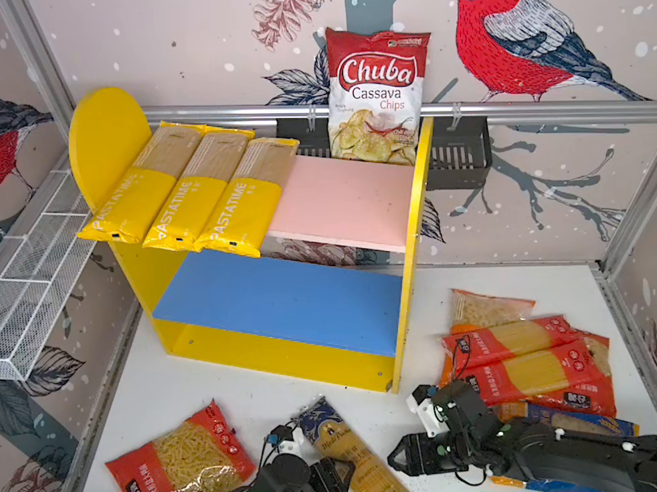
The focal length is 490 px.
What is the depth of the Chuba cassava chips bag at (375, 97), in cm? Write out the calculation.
Edges: (328, 95), (422, 99)
Real size ≈ 17.0 cm
Size in the image = √((422 − 328)² + (99 − 95)²) = 94 px
Distance = focal length × real size / size in the image = 490 × 17.0 / 94 = 88.6 cm
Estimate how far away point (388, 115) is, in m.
0.88
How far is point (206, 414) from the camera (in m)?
0.93
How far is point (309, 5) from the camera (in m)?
0.84
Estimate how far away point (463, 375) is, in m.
0.97
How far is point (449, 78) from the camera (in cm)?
92.3
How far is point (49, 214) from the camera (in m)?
0.84
